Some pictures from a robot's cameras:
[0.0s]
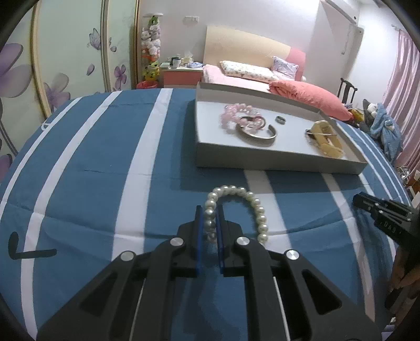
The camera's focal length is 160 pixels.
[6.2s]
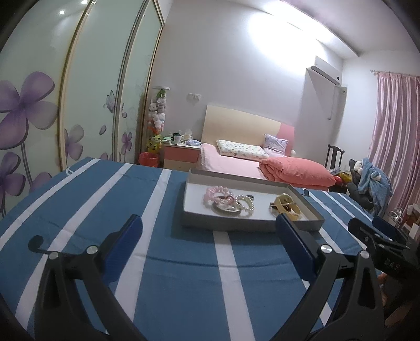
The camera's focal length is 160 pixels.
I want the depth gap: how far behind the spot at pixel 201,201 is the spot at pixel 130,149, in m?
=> About 1.473m
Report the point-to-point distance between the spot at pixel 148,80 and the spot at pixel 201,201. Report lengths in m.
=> About 2.203m
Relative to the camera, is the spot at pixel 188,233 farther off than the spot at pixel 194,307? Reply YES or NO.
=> YES
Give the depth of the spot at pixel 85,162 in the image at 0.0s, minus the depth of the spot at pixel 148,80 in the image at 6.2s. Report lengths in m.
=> -1.735m
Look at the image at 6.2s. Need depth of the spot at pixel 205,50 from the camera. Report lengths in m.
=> About 1.862m
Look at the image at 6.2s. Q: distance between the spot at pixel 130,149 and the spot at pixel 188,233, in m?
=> About 1.882m
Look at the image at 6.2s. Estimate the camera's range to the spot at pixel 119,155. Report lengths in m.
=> About 1.524m
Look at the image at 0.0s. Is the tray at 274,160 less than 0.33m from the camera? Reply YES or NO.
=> YES
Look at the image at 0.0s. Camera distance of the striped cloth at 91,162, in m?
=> About 0.164m
